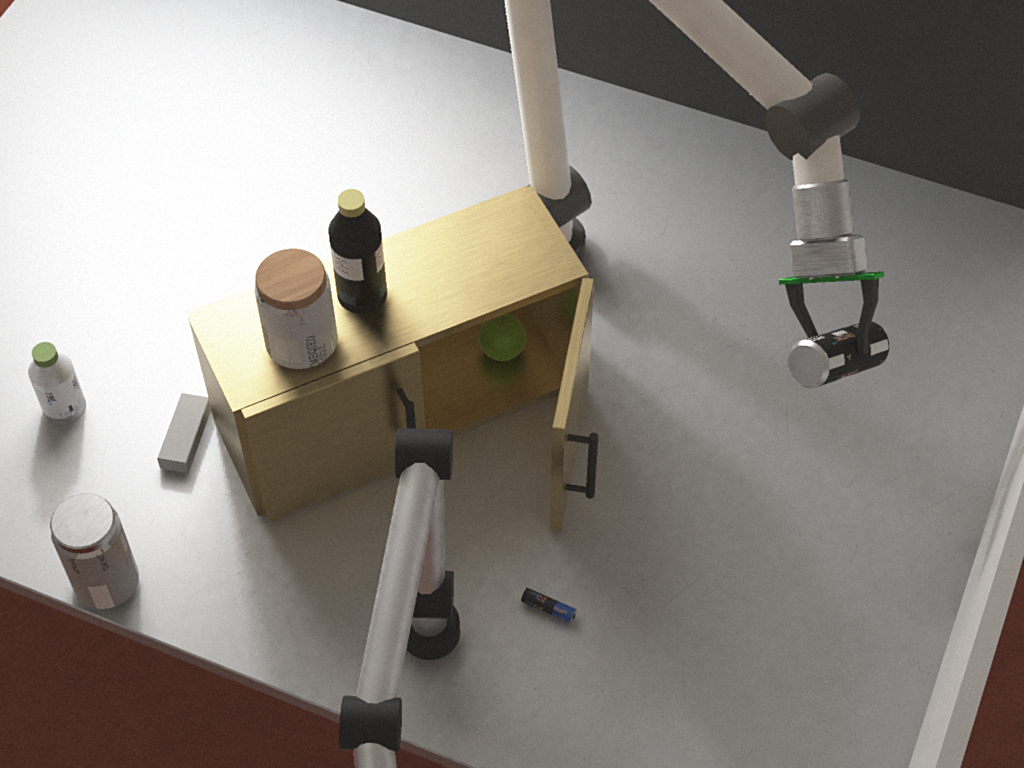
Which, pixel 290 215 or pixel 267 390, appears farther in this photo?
pixel 290 215

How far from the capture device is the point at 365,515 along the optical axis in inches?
86.74

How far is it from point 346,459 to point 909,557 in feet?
2.262

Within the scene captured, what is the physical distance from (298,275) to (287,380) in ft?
0.453

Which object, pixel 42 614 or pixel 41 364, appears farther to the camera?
pixel 42 614

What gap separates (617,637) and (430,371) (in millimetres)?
435

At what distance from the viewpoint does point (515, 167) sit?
2.520m

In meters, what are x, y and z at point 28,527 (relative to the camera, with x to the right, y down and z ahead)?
(-0.591, 0.175, 2.195)

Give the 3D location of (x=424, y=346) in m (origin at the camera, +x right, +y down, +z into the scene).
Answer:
(-0.113, -0.049, 2.328)

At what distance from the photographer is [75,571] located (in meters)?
2.054

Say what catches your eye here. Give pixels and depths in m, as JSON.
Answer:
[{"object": "battery", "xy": [548, 605], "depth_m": 2.114}]

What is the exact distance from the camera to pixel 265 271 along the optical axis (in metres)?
1.963

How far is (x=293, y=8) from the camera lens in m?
2.700

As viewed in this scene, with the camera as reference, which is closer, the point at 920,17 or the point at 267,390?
the point at 267,390

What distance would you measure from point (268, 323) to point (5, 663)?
1140 millimetres

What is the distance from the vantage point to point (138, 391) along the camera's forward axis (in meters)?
2.308

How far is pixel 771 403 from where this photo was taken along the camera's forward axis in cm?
229.5

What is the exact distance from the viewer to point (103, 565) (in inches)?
80.66
